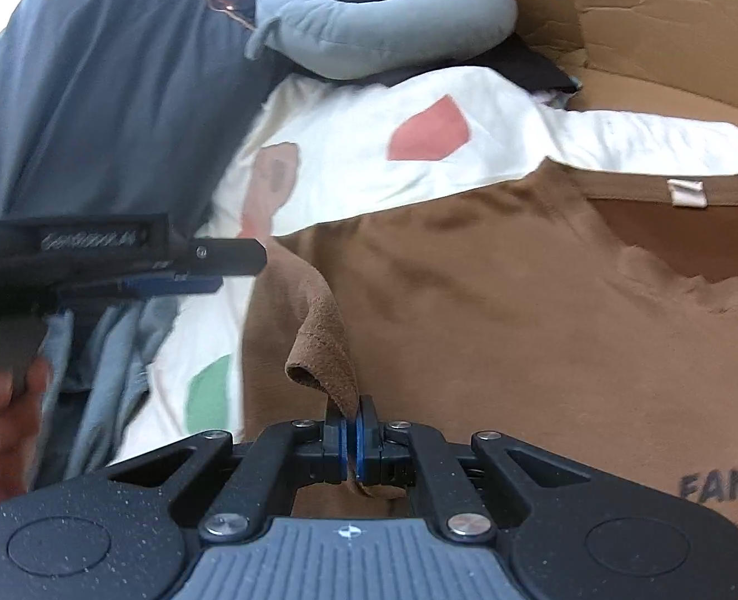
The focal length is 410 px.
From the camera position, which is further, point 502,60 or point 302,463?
point 502,60

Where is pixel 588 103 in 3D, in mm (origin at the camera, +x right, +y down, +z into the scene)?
(228, -202, 346)

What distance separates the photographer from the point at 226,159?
16.50 inches

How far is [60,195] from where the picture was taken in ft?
1.09

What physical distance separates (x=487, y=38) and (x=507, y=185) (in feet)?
0.66

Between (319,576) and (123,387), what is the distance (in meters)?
0.36

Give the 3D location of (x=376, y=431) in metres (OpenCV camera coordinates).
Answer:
(0.002, 0.031, 0.093)

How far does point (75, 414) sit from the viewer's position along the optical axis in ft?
0.99

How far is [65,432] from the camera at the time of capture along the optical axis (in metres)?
0.29

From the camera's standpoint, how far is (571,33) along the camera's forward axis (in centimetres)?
37.8

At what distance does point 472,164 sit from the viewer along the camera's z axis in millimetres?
291

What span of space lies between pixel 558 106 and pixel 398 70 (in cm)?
16.7

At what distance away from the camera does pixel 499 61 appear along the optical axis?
35.2 cm

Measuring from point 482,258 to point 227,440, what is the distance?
19.2 cm

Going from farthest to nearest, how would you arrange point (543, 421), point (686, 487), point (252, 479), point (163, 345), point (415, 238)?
point (163, 345) > point (415, 238) > point (543, 421) > point (686, 487) > point (252, 479)

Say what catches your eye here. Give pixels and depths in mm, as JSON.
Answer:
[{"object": "brown T-shirt", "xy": [551, 286], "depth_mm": 208}, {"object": "cream bedsheet", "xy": [467, 175], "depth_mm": 288}, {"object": "white neck label", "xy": [687, 193], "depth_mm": 203}]

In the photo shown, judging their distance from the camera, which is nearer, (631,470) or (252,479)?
(252,479)

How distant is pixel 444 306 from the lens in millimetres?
226
